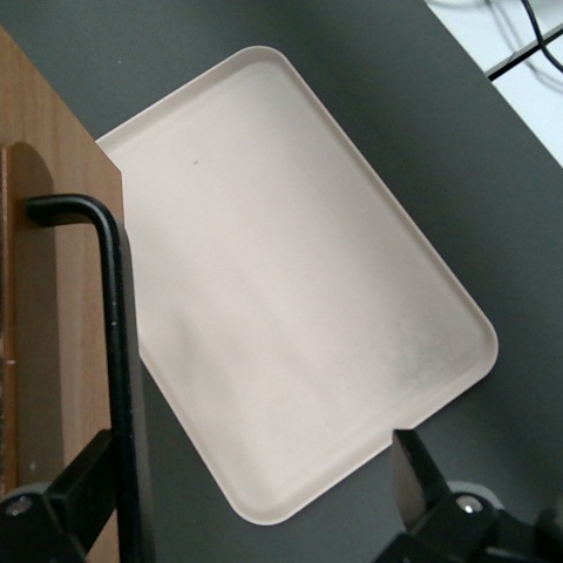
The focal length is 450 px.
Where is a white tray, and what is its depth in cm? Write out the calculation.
Position in the image: (306, 327)
Edges: (143, 111), (384, 448)
Size in the image = sqrt((384 - 143)^2 + (448 - 111)^2) = 414 px
Actual size ≈ 38.3 cm
Distance from the camera = focal length * actual size / size in the image = 450 * 38.3 / 414 = 41.6 cm
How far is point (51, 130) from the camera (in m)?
0.19
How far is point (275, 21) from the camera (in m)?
0.45
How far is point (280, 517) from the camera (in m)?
0.38
